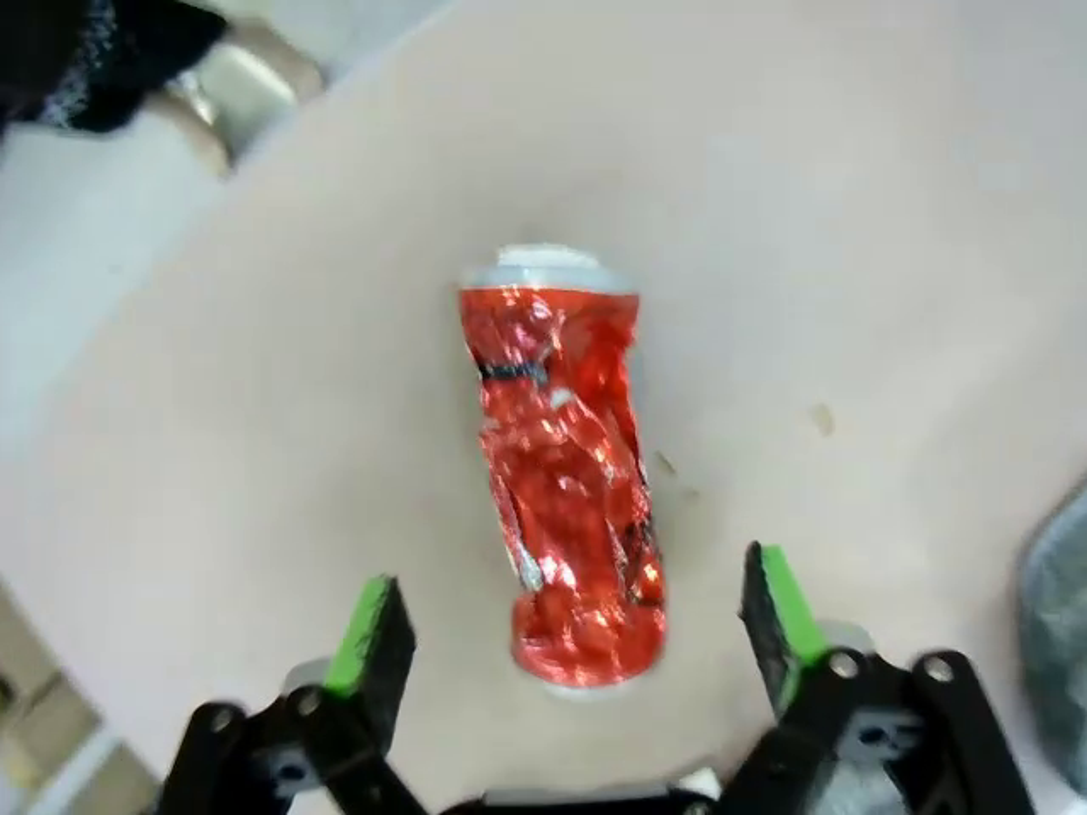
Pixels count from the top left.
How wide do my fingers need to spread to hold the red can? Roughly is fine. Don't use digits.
forty-three millimetres
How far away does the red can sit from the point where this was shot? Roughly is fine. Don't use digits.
one hundred seventy-one millimetres
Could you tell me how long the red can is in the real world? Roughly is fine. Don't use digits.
one hundred twenty-eight millimetres
